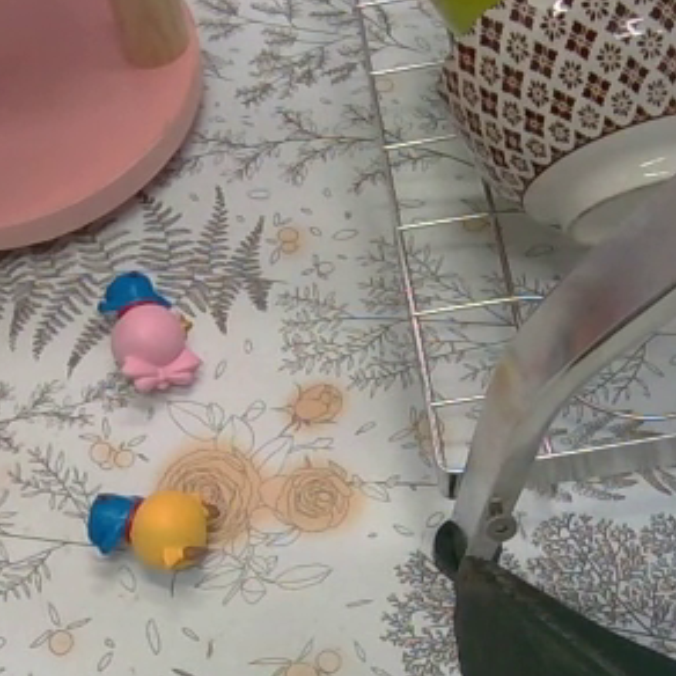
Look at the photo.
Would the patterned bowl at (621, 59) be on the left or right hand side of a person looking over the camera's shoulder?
right
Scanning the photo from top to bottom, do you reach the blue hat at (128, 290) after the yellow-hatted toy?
no
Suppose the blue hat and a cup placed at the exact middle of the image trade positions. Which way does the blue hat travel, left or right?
right
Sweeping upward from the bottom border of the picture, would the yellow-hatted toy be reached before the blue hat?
yes
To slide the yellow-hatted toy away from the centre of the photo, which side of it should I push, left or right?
right
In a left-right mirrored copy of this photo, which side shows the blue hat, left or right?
right
